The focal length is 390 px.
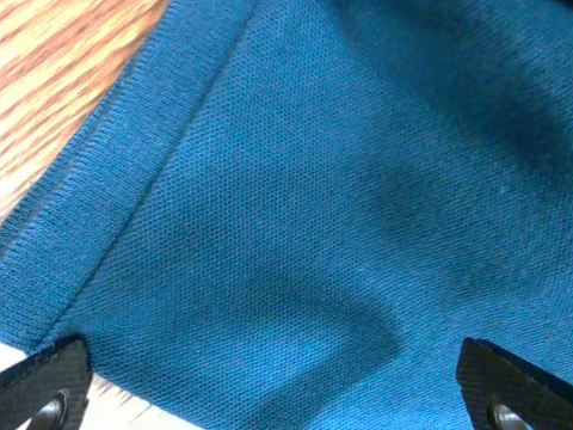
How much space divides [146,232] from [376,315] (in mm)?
66

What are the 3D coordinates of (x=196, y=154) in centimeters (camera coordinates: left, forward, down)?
(2.3, 9.7, -1.5)

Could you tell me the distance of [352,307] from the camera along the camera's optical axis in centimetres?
10.7

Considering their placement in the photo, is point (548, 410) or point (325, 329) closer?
point (548, 410)

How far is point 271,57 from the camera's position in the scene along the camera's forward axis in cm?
9.8

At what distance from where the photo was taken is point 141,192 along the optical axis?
3.75 inches

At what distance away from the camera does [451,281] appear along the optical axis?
0.370ft

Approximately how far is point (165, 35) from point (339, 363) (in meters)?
0.098

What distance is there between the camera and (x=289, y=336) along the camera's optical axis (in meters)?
0.104

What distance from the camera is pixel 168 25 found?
9.2cm

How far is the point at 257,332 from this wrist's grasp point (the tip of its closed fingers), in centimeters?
1.0

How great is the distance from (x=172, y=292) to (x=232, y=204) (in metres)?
0.027

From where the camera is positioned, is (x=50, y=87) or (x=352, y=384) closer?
(x=50, y=87)

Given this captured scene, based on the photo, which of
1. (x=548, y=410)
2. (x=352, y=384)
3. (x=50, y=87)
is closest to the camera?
(x=548, y=410)

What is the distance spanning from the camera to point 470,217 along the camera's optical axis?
111 mm

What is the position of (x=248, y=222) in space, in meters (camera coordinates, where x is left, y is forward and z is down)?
(0.010, 0.101, 0.002)

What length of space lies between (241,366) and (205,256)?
31mm

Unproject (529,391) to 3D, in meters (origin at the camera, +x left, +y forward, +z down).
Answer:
(-0.044, 0.071, 0.032)

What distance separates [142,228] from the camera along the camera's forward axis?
0.314 feet

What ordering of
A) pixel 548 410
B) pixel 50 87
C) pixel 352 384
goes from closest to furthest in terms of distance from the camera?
1. pixel 548 410
2. pixel 50 87
3. pixel 352 384

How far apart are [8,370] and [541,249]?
134 millimetres

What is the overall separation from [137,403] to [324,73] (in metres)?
0.101

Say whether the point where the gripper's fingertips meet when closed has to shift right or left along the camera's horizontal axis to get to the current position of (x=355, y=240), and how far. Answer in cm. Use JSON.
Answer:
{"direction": "right", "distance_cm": 2.0}

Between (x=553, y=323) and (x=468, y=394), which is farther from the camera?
(x=553, y=323)

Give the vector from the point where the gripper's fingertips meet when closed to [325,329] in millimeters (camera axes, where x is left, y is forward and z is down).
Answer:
(-12, 11, -3)

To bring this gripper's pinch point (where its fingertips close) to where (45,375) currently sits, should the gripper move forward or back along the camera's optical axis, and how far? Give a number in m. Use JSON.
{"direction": "back", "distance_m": 0.019}

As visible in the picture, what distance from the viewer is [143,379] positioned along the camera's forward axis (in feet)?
0.323
